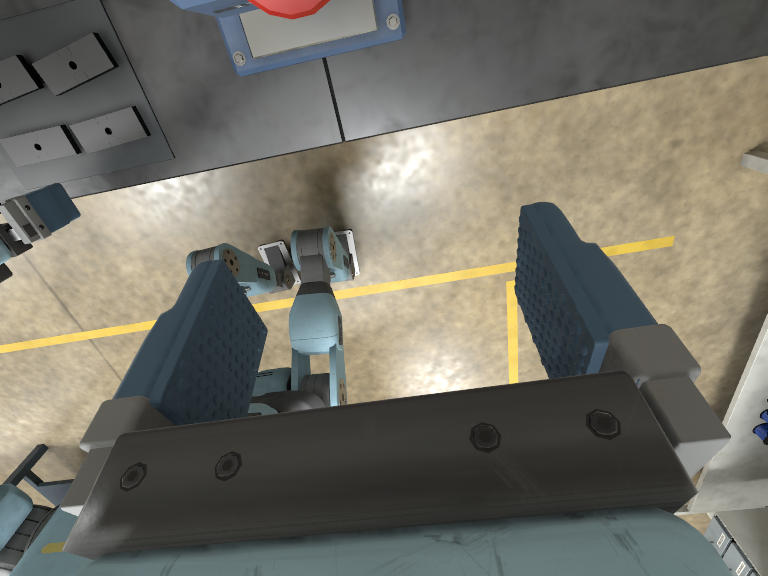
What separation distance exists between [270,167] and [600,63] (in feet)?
4.10

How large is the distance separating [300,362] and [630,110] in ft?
4.84

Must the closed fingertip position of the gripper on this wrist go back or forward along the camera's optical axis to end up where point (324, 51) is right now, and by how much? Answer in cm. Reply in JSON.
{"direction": "forward", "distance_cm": 37.2}

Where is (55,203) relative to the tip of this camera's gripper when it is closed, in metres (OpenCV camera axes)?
(-0.335, -0.082, 0.256)

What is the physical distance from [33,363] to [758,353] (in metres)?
3.70

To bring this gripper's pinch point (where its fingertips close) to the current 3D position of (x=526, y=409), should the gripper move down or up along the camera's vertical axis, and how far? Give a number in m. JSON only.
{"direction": "down", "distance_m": 0.024}

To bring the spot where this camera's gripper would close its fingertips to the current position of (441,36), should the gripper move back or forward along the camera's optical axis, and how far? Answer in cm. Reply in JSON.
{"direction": "forward", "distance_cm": 40.2}

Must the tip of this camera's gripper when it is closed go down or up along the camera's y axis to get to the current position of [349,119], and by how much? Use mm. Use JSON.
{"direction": "up", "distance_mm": 260}

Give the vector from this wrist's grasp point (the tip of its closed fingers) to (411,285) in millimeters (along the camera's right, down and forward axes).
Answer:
(134, -8, 1672)

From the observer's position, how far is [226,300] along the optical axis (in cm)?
12.0

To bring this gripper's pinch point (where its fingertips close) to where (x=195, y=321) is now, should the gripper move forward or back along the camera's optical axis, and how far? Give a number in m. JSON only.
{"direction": "back", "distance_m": 0.027}

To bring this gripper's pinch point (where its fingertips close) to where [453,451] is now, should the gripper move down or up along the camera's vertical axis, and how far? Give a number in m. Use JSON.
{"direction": "down", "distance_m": 0.030}

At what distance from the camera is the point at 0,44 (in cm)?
54.0

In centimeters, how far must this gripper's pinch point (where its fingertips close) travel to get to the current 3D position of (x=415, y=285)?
167.9

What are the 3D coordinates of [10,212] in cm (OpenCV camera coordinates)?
(-33.9, -6.9, 34.3)

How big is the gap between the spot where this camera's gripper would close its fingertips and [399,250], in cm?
158.6

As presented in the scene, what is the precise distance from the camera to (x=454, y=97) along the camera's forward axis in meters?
0.57

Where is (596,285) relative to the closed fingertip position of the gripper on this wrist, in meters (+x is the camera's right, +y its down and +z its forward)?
(0.050, 0.004, -0.047)

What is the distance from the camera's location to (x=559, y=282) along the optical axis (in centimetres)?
9.0

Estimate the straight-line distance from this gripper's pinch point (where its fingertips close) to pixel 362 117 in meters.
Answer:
0.53
